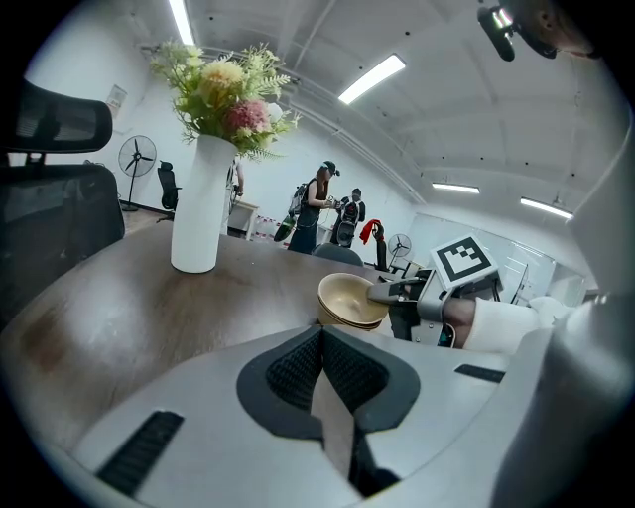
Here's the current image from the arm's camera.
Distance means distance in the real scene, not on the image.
- Tell me how far it is between the point at x=307, y=261 and the point at x=313, y=165.
- Around 303.8 cm.
- What is the depth value of the point at x=313, y=165?
- Around 291.4 cm.
- How far does the camera sit from the point at x=239, y=312?
- Around 20.0 cm.
- Does the point at x=305, y=278 or the point at x=212, y=183 sit farther from the camera?
- The point at x=305, y=278.
- the point at x=424, y=228 or the point at x=307, y=261 nearer to camera
- The point at x=307, y=261.
